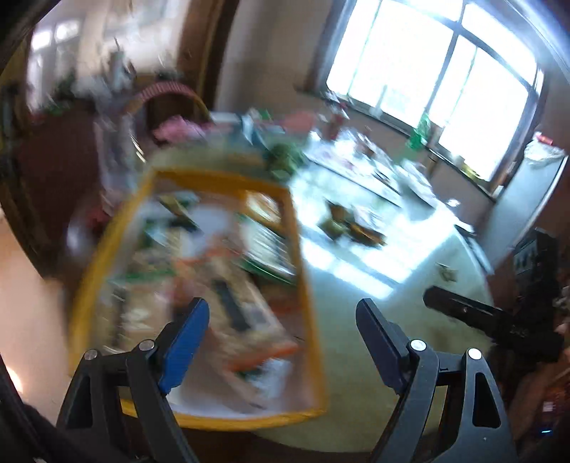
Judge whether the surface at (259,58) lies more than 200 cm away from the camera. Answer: No.
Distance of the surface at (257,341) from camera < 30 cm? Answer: Yes.
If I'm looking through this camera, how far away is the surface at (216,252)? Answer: 21.8 cm.
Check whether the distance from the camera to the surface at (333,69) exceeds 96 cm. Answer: Yes.
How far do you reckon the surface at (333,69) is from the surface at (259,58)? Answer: 56.8 cm.
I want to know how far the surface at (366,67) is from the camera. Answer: 113.0 cm.
